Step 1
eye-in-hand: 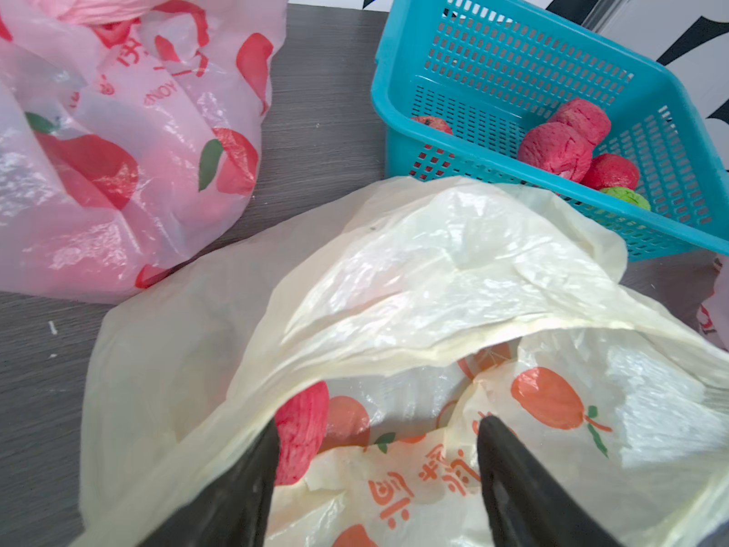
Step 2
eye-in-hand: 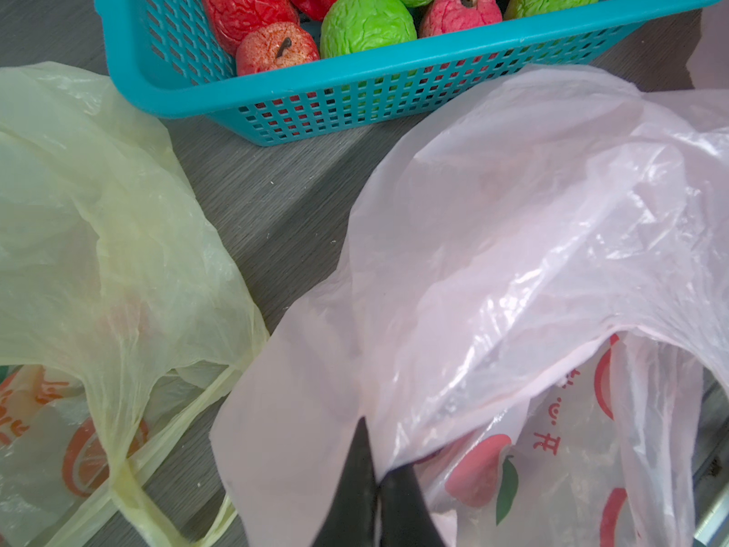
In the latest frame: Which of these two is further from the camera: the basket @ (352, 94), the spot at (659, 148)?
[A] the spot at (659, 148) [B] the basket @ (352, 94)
[B]
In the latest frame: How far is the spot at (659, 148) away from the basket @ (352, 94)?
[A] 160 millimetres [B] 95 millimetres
[A]
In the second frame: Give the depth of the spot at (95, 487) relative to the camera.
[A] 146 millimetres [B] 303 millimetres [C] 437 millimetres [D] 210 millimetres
[D]
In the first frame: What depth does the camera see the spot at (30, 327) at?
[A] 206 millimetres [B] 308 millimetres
[A]
